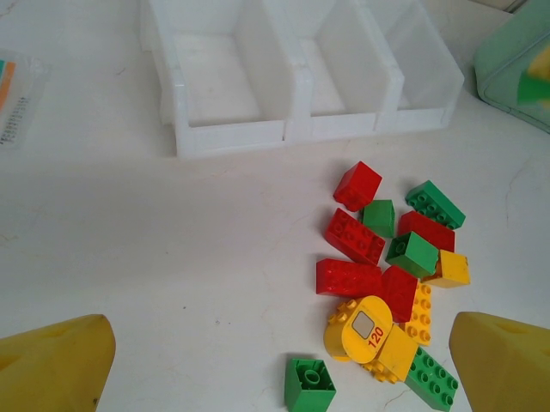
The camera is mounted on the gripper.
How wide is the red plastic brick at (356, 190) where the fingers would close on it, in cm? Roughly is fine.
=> Maybe 4 centimetres.
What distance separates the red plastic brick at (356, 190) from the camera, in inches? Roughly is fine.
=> It's about 14 inches away.
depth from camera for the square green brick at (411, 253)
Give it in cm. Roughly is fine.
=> Its depth is about 35 centimetres.
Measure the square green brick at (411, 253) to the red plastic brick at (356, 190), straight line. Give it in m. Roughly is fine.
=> Just about 0.09 metres.
